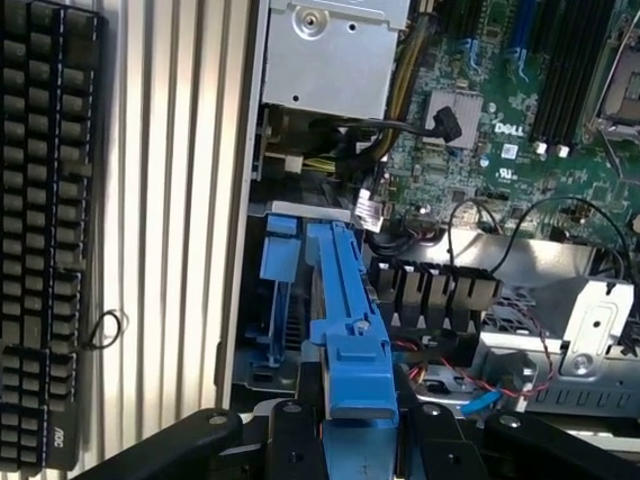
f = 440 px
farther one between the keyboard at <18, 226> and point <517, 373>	keyboard at <18, 226>
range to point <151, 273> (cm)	42.3
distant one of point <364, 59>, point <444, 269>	point <444, 269>
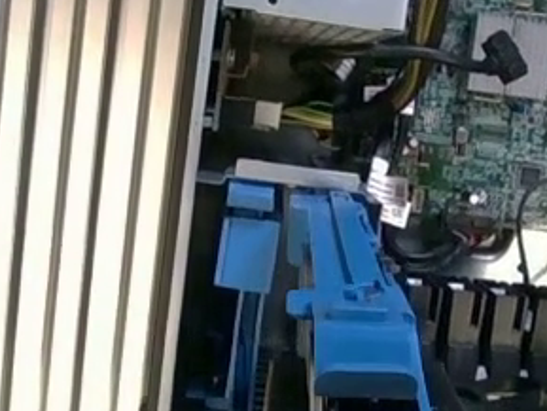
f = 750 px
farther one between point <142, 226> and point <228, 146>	point <142, 226>
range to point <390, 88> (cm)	33.8
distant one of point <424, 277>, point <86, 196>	point <86, 196>
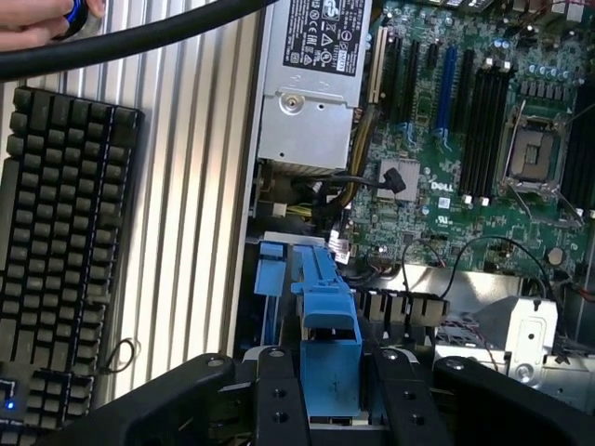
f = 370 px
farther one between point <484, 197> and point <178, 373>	point <484, 197>
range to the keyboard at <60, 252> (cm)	38.3
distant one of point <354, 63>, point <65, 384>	point <65, 384>
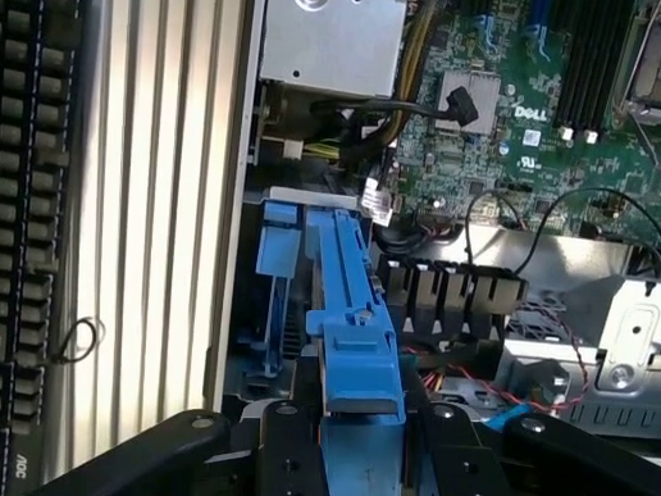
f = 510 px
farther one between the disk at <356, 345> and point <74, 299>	point <74, 299>
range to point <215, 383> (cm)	26.7
